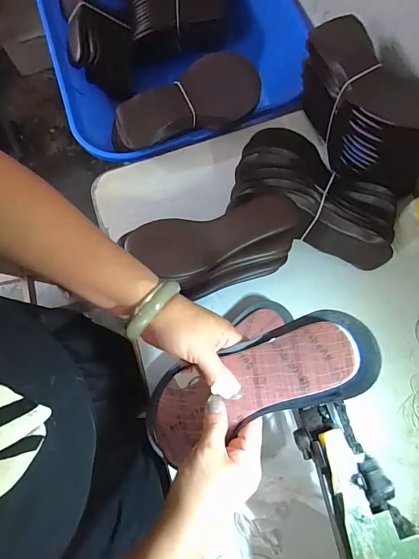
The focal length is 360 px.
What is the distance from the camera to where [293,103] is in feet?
2.182

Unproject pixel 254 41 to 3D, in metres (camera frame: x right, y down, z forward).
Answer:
(0.109, -0.582, 0.880)

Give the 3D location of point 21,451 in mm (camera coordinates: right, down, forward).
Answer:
(-107, 98, 204)

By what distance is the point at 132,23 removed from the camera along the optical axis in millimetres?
860

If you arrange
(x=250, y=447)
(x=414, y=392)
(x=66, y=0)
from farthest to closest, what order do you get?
(x=66, y=0)
(x=414, y=392)
(x=250, y=447)

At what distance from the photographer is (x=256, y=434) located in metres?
0.326

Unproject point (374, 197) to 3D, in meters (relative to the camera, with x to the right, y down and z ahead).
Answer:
(0.250, -0.125, 0.543)

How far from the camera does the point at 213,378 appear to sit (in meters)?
0.339

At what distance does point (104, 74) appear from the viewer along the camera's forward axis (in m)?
0.821

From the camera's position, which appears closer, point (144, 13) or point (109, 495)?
point (109, 495)

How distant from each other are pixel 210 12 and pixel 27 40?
126.0 cm

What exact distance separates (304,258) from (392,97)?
25.2 cm

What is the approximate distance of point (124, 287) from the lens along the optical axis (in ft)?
1.094

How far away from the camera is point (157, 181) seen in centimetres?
65.2

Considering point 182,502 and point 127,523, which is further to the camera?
point 127,523

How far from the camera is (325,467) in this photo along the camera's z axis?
347mm

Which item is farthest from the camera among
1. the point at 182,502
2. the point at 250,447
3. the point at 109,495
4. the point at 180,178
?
the point at 180,178

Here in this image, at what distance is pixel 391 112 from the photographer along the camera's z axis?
1.590ft

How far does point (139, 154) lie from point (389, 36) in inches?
18.00

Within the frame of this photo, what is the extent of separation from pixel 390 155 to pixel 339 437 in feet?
1.331

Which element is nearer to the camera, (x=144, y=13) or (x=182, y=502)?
(x=182, y=502)

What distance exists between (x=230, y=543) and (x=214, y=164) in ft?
1.929

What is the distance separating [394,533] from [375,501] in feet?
0.089
